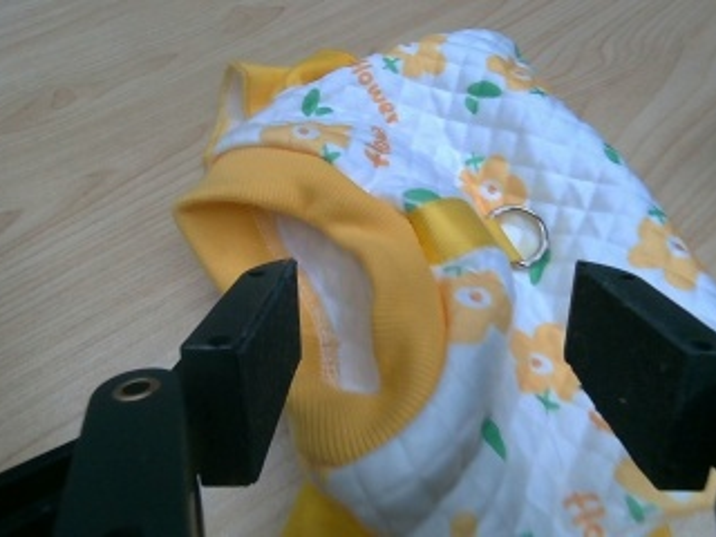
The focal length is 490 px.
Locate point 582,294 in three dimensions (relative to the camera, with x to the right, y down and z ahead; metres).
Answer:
(0.043, 0.005, 0.091)

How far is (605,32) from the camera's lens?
26.4cm

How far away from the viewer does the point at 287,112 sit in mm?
185

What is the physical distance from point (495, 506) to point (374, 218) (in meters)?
0.083

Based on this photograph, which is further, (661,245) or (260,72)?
(260,72)

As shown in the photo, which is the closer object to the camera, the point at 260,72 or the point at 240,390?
the point at 240,390

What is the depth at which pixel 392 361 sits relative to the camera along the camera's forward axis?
4.85 inches

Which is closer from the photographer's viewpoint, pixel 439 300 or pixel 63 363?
pixel 439 300

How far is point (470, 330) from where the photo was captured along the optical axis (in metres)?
0.126

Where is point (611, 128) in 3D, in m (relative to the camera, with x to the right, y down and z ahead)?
(0.121, -0.067, 0.223)

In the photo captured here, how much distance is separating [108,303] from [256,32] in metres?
0.167

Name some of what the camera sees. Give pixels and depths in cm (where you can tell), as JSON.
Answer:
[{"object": "metal ring", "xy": [522, 233]}, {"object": "yellow collar", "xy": [383, 245], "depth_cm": 14.0}]

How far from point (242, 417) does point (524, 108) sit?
15.8 cm

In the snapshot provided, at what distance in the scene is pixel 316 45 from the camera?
0.258m

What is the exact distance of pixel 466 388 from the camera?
0.382 feet

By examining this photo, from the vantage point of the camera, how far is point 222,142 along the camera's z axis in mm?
175

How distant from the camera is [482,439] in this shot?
0.378 feet
